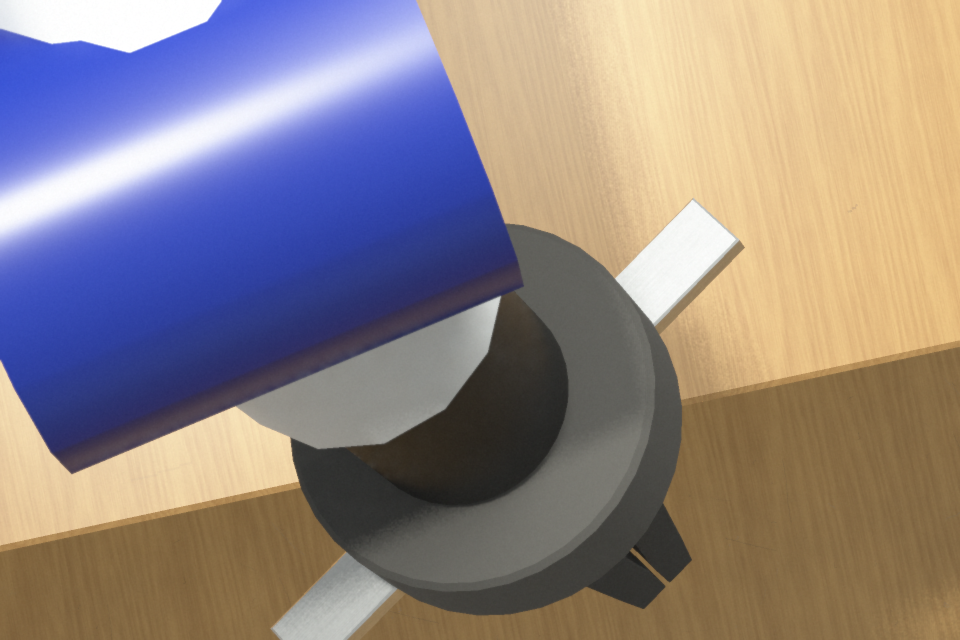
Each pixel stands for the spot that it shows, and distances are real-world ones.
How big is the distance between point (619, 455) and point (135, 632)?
1113mm

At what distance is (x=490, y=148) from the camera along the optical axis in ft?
3.20

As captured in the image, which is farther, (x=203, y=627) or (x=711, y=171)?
(x=203, y=627)

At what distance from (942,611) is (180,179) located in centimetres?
128.5

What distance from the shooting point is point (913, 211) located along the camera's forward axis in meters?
0.97

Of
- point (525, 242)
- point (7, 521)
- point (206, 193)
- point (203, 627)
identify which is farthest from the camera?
point (203, 627)

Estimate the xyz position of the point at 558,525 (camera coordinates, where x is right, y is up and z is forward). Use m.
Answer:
(0.016, -0.042, 0.643)

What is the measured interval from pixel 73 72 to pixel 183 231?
31mm

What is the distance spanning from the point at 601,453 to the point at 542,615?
1093mm

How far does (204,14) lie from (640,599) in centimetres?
31.6

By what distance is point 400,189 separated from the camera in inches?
19.74

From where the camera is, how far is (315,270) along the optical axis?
0.50m

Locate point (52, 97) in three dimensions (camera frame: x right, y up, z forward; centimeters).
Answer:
(-6.8, 3.5, 50.1)

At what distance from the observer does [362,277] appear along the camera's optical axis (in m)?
0.51

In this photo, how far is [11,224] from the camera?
0.50 meters

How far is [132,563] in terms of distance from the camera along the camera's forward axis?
5.670 ft

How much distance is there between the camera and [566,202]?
97.4 cm

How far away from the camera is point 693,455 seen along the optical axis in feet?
5.69

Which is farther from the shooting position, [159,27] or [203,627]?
[203,627]

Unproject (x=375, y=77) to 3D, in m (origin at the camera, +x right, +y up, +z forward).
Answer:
(-0.016, 0.038, 0.498)

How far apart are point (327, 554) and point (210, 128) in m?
1.24

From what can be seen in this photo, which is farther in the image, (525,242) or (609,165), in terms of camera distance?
(609,165)

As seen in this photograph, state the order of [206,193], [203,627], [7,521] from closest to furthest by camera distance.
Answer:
[206,193], [7,521], [203,627]
